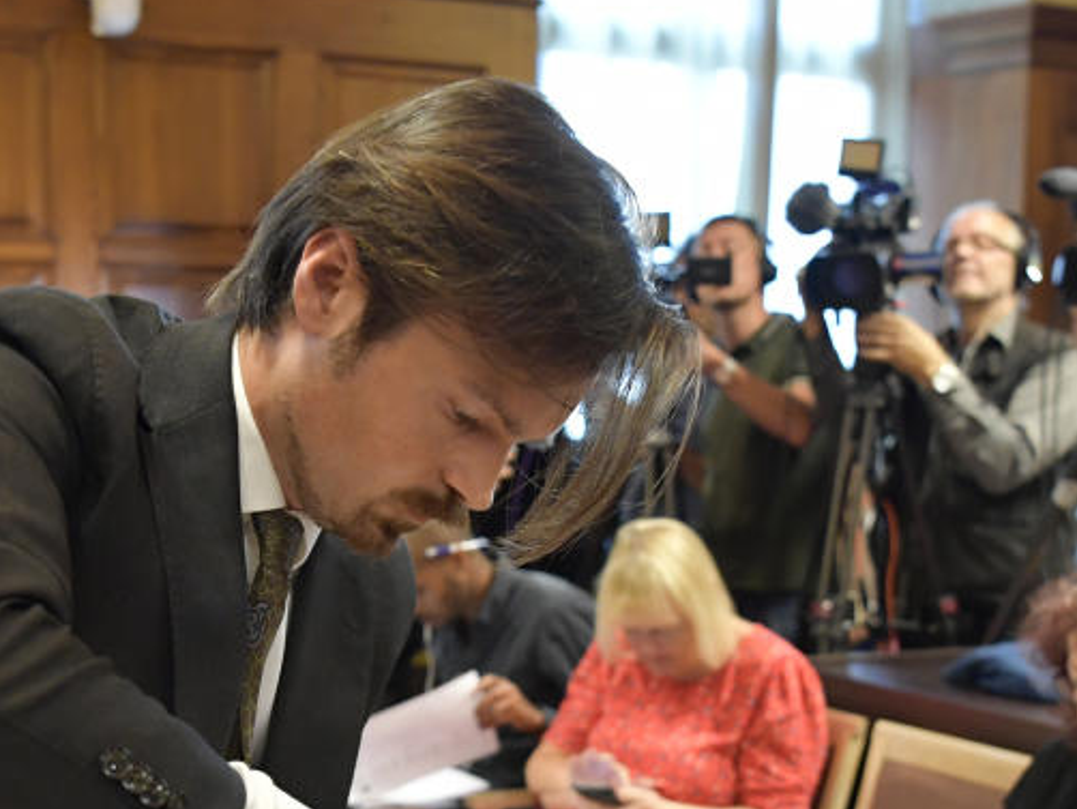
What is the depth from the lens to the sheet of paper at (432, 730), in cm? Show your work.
Opposite edges: (350, 793), (494, 732)
True size across the view ~ 26.1 cm
Size in the image = sqrt((494 - 350)**2 + (793 - 732)**2) = 156 px
Focal length ~ 1850 px
Depth = focal length * true size / size in the image = 1850 * 26.1 / 156 = 309.5 cm
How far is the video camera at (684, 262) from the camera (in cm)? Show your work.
Opposite edges: (648, 262), (731, 262)
True size across the view ~ 17.4 cm
Size in the image = 731 - 648 = 83 px
Depth = focal length * true size / size in the image = 1850 * 17.4 / 83 = 387.8 cm
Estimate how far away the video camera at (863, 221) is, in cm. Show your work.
Opposite edges: (844, 140), (896, 286)
True size across the view ~ 29.4 cm
Size in the image = sqrt((896 - 844)**2 + (286 - 140)**2) = 155 px
Depth = focal length * true size / size in the image = 1850 * 29.4 / 155 = 350.9 cm
